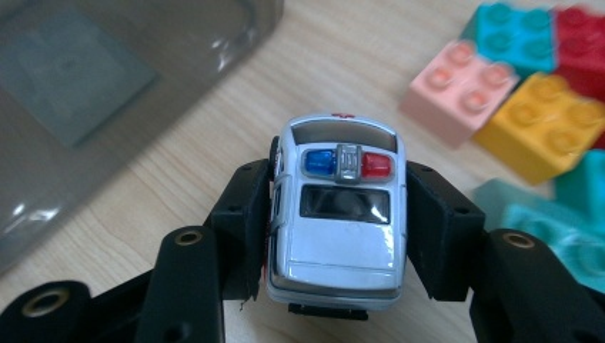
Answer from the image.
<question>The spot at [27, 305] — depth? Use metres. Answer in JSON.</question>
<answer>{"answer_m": 0.052}</answer>
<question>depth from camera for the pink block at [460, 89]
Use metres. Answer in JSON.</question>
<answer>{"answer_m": 0.123}</answer>
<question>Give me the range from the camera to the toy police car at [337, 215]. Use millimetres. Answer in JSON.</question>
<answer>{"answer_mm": 78}</answer>
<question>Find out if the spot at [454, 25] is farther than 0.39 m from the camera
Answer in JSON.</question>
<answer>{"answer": false}</answer>
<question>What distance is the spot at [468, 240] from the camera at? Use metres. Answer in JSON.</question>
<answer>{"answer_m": 0.070}</answer>
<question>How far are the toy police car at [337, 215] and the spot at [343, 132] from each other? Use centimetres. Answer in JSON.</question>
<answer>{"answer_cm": 2.7}</answer>
